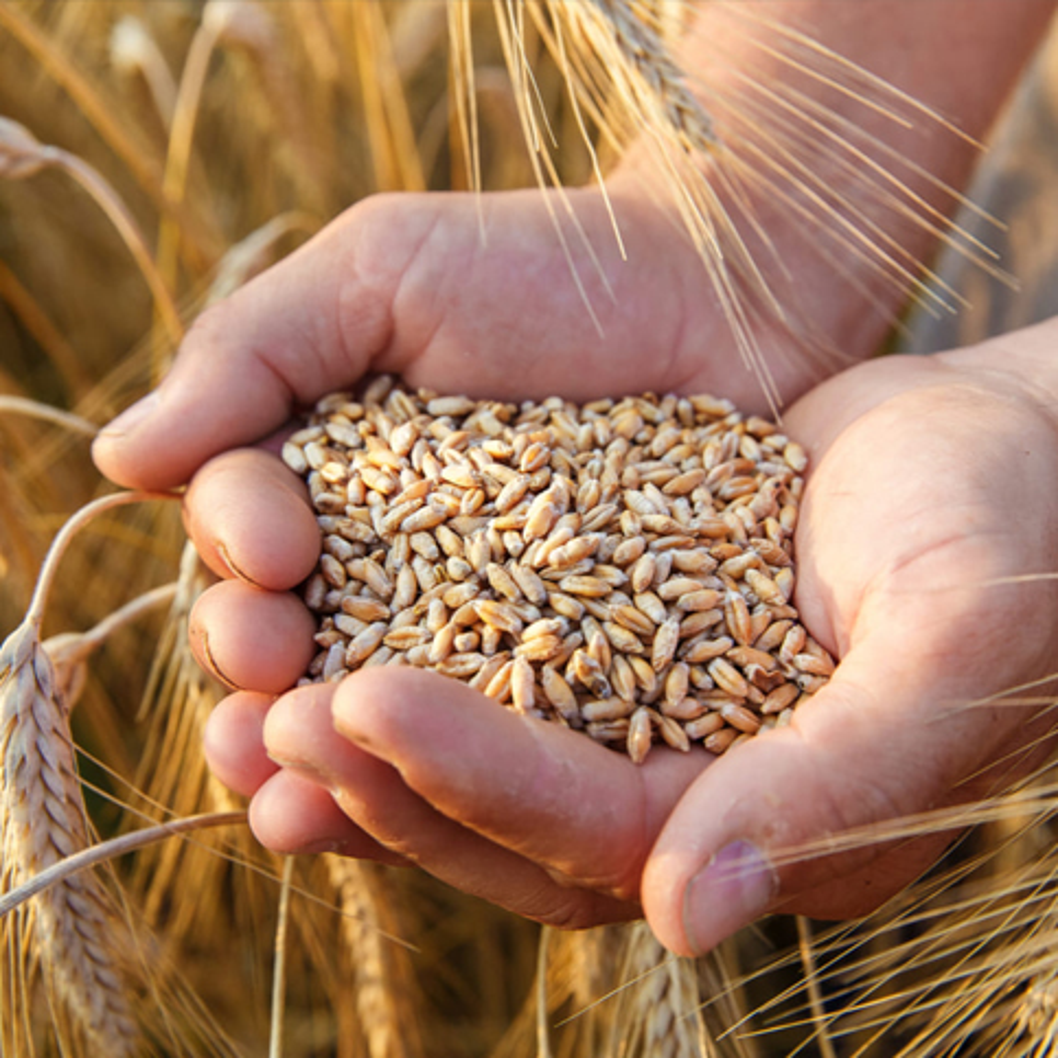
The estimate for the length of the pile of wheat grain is 100 mm.
